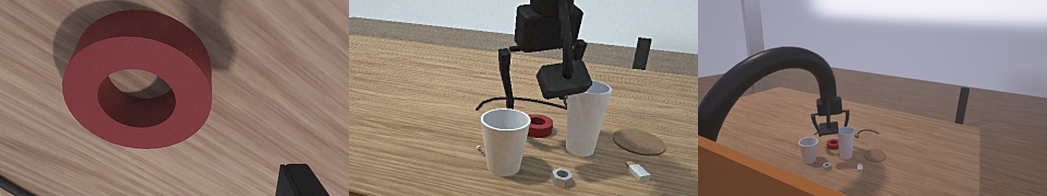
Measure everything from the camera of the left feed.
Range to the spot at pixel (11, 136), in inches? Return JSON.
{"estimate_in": 7.9}

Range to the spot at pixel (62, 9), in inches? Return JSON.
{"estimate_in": 5.8}

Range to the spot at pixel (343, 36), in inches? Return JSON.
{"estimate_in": 5.8}

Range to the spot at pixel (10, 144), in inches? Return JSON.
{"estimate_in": 8.1}

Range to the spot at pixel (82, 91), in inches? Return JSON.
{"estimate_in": 5.9}

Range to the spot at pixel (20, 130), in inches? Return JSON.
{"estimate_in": 7.8}

